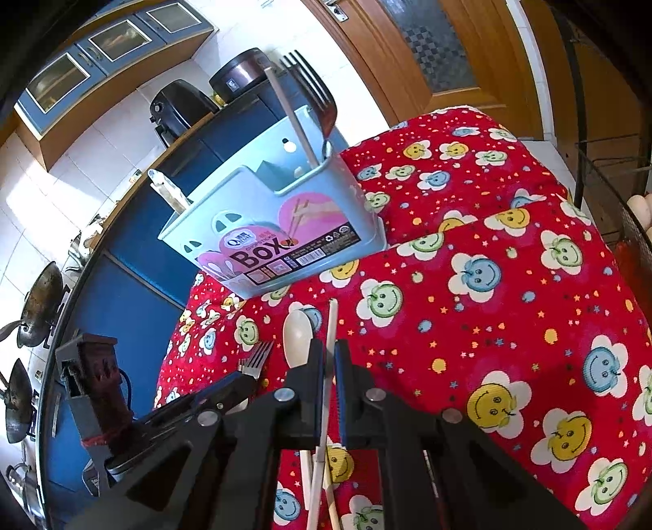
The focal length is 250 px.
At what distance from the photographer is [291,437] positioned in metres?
0.064

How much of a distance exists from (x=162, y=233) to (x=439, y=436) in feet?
0.881

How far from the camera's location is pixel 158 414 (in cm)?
16.4

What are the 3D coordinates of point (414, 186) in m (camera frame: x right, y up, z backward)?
(0.098, 0.108, -0.253)

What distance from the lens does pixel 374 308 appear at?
0.188m

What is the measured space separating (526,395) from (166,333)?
2.504 feet

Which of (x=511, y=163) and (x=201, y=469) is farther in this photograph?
(x=511, y=163)

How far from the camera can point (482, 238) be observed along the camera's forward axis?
157 mm

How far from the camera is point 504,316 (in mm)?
126

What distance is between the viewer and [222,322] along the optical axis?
291 millimetres

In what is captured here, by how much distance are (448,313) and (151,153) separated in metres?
1.371

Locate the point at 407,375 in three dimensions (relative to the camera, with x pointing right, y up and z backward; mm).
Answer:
(52, -59, -148)

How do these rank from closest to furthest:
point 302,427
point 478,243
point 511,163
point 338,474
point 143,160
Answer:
point 302,427
point 338,474
point 478,243
point 511,163
point 143,160

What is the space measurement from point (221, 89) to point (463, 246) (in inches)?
52.03

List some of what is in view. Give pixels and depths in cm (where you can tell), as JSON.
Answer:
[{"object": "white chopstick", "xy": [331, 321]}, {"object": "dark fork", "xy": [317, 93], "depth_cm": 11.4}, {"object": "light blue utensil box", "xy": [285, 212], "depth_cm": 18.8}]

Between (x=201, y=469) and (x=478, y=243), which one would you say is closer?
(x=201, y=469)

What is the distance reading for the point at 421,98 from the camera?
94.1cm

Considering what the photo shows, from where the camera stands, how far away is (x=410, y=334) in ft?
0.531
